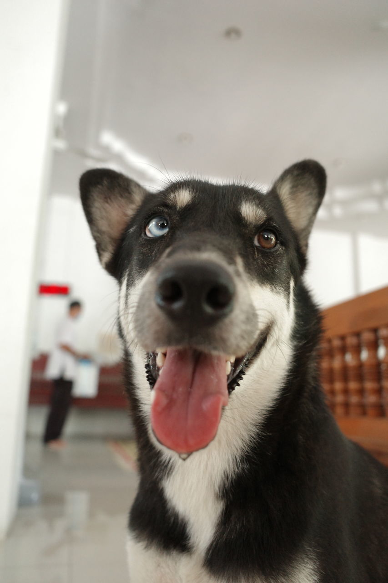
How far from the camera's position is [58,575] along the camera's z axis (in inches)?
68.2

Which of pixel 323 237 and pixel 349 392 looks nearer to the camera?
pixel 349 392

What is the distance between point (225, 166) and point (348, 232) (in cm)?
328

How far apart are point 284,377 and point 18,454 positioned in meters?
1.81

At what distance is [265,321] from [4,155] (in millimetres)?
1978

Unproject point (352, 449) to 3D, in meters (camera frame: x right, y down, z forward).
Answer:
(0.55, 0.54, 1.42)

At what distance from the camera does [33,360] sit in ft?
24.3

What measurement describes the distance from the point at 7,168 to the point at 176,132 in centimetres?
451

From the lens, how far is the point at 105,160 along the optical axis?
24.0 feet

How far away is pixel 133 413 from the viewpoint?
1.47 m

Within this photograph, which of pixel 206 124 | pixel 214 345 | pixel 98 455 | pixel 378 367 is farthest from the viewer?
pixel 206 124

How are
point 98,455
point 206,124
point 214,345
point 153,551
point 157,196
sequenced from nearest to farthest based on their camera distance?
point 214,345 → point 153,551 → point 157,196 → point 98,455 → point 206,124

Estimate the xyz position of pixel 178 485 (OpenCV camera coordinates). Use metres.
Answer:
(-0.05, 0.59, 1.26)

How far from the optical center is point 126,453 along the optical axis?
5.24 metres

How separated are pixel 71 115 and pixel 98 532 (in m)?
5.77

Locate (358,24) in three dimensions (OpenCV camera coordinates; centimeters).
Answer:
(178, -289, 445)

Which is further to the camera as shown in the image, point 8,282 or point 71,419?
point 71,419

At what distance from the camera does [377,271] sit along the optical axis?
864 centimetres

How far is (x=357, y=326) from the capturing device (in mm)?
2719

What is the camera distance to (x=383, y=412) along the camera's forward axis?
8.36ft

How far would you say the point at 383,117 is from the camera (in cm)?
600

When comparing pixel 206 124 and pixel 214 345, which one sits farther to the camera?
pixel 206 124

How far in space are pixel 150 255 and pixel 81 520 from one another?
1.90m
